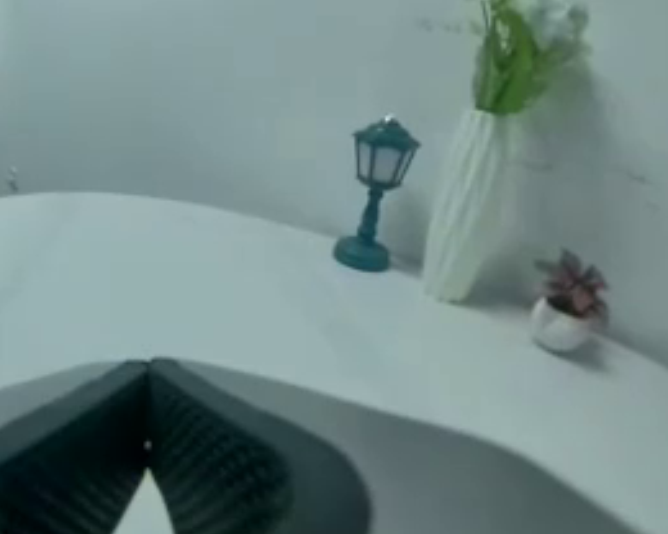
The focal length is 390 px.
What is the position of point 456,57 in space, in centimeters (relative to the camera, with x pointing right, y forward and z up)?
(17.4, 48.5, 25.4)

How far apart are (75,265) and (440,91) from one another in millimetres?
502

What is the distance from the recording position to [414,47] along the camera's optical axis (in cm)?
50.3

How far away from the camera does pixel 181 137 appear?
75.4cm

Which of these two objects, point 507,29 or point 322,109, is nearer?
point 507,29

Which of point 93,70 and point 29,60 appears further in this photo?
point 29,60

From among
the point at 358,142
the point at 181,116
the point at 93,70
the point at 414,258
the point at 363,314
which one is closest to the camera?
the point at 363,314

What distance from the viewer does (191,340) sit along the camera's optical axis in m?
0.315

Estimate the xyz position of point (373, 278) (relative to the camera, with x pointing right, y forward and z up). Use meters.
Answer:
(0.049, 0.518, -0.014)

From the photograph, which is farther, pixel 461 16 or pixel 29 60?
pixel 29 60

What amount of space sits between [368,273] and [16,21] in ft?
6.139

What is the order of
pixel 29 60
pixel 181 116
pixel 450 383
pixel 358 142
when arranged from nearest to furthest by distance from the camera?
1. pixel 450 383
2. pixel 358 142
3. pixel 181 116
4. pixel 29 60

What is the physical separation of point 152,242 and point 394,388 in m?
0.329

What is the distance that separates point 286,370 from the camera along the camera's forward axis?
317 mm

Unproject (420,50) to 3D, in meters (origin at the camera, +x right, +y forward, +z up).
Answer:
(0.134, 0.501, 0.278)

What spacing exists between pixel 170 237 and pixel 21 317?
253mm

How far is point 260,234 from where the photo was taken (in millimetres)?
573

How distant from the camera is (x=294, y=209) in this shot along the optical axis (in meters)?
0.665

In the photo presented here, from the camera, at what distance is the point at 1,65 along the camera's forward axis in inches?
50.33

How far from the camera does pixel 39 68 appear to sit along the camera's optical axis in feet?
3.436

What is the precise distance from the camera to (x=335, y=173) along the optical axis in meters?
0.612

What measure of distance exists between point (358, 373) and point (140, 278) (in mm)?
231

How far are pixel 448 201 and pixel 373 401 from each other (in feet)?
0.787
